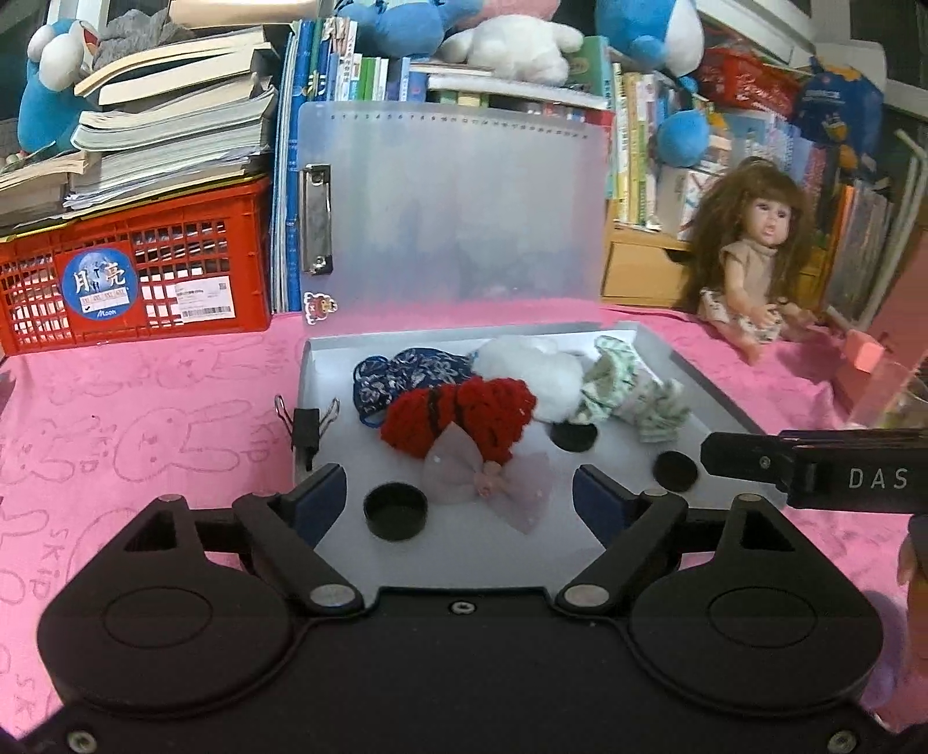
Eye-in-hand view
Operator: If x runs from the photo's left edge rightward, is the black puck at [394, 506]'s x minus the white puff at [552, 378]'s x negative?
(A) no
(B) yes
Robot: B
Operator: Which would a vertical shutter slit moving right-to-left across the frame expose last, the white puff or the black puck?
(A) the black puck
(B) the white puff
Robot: A
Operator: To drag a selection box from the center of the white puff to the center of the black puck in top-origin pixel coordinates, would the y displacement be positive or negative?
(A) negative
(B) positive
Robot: B
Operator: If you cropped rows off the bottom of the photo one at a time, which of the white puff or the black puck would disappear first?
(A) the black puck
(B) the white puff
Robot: A
